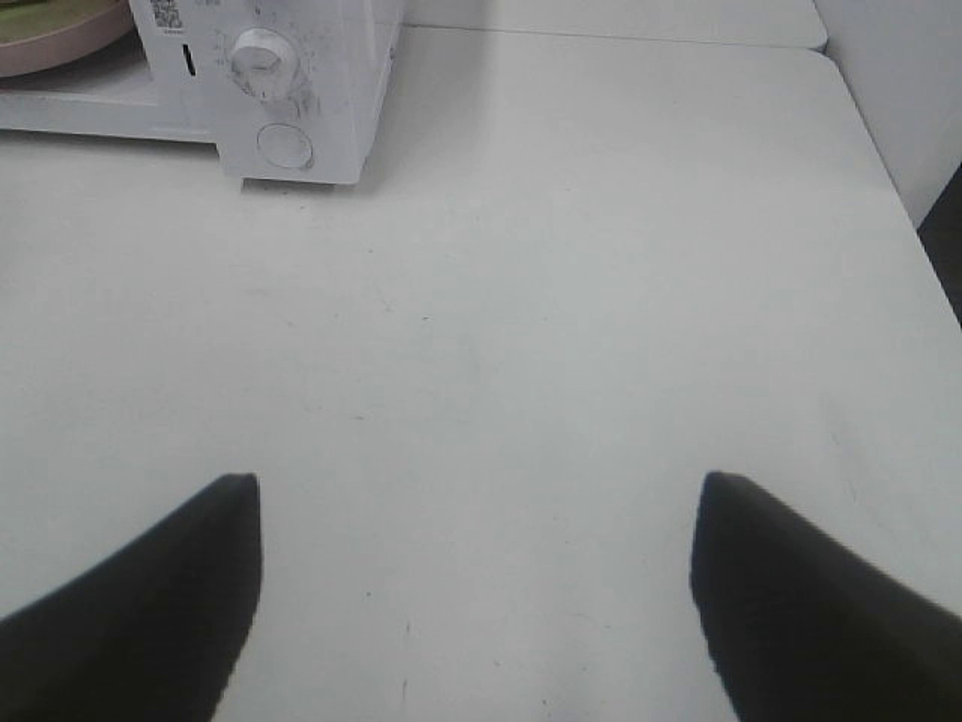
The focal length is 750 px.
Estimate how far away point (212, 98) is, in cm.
46.9
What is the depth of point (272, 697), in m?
0.328
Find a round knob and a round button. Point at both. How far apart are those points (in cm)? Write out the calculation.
Round knob: pixel (265, 63), depth ≈ 42.9 cm
Round button: pixel (286, 146), depth ≈ 49.5 cm
Gap in the image plane ≈ 3.1 cm
Depth gap = 49.5 − 42.9 = 6.6 cm
Straight-line distance = √(gap in the image plane² + depth gap²) = √(3.1² + 6.6²) = 7.3 cm
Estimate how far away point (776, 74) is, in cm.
65.9
